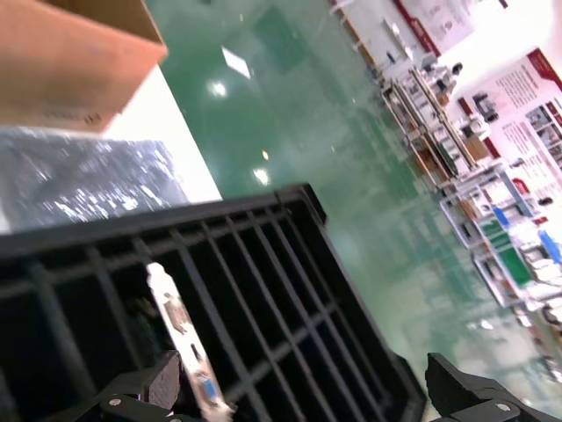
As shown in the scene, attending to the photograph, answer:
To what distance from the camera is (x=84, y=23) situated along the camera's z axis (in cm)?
30.6

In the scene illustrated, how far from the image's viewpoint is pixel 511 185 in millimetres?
5363

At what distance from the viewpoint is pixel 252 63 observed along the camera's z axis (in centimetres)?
280.3

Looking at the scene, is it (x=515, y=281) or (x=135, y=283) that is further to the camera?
(x=515, y=281)

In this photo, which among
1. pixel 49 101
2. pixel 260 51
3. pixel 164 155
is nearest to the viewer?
pixel 49 101

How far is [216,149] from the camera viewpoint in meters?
1.941

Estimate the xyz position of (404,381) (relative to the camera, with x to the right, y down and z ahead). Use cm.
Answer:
(15.6, 21.7, 43.8)

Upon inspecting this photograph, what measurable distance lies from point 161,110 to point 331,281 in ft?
1.313

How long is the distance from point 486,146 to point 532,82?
43.13 inches

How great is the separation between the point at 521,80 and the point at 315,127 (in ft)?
13.552

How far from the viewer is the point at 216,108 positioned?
6.945 ft

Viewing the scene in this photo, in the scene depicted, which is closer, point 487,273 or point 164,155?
point 164,155

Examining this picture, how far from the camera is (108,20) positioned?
1.398 feet

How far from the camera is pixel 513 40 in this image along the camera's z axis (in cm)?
524.1

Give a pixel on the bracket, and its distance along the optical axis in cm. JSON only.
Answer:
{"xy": [180, 338], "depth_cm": 24.5}

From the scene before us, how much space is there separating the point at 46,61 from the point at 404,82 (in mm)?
6426

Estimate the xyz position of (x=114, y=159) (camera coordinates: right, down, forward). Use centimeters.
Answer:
(-22.5, -7.2, 45.7)

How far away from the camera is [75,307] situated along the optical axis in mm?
242
